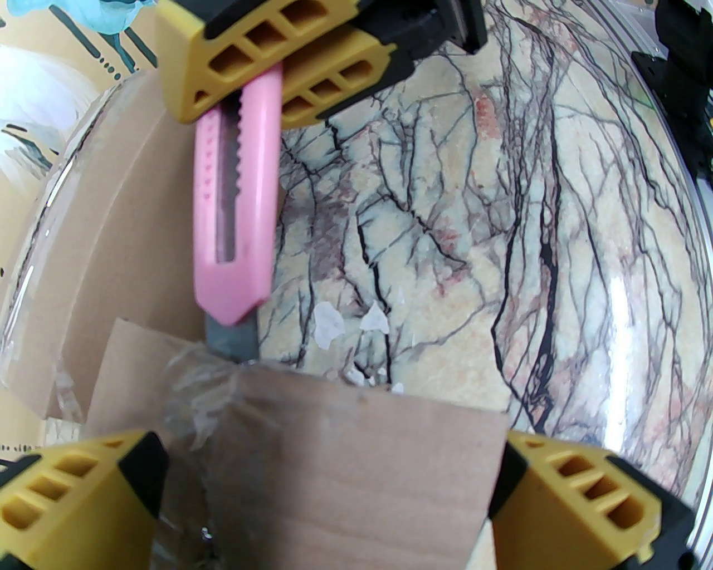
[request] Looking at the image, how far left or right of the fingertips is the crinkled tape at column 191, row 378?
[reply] left by 3.2 centimeters
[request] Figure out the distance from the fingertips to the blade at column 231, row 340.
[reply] 3.5 centimeters
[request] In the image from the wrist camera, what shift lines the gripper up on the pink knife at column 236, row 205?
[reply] left by 1.6 centimeters / up by 5.5 centimeters
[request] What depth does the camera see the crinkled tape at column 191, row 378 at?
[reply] 9.7 centimeters
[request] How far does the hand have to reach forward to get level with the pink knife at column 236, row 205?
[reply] 3.2 centimeters
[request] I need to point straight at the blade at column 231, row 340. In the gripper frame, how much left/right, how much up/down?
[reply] left by 1.9 centimeters / up by 2.1 centimeters
